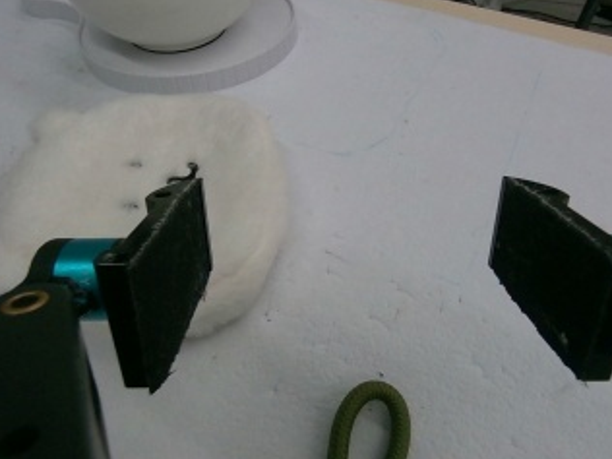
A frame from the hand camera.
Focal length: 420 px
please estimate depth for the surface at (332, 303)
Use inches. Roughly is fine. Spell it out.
Seven inches
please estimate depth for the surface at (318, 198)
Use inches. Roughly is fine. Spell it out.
Nine inches
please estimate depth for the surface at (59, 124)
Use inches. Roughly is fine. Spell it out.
Eleven inches
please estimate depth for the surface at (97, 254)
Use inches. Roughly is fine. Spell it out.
Three inches
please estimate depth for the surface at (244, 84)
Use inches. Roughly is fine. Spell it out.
Twelve inches
